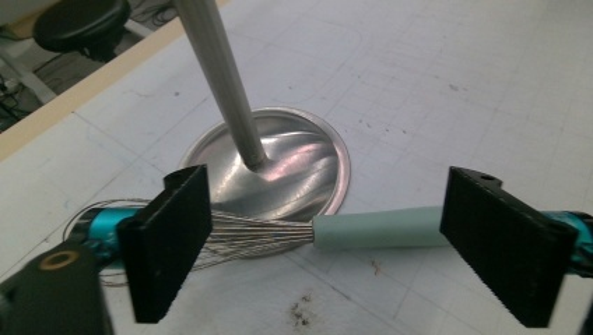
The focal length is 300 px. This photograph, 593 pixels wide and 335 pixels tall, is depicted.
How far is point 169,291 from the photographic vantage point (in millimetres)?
75

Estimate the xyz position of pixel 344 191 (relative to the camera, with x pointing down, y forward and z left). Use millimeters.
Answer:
(18, 230, -36)

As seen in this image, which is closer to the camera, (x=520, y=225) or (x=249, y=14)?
(x=520, y=225)

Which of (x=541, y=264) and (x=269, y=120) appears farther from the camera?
(x=269, y=120)

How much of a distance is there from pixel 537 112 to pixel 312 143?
19.1cm

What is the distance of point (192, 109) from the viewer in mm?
313

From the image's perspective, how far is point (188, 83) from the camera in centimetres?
34.1

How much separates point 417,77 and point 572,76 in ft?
0.43

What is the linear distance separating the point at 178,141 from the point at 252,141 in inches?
4.28

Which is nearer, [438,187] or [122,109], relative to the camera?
[438,187]

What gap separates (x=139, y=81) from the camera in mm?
356

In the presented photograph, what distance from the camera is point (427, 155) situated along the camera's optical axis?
0.796 feet

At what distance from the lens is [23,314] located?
4.9 centimetres

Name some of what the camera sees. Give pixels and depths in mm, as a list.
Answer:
- pale green handle [378, 229]: 189 mm

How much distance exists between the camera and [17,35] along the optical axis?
183.5 centimetres

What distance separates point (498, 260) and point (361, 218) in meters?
0.12

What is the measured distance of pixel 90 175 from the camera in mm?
277

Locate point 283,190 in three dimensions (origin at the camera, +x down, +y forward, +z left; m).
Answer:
(0.018, 0.234, 0.010)
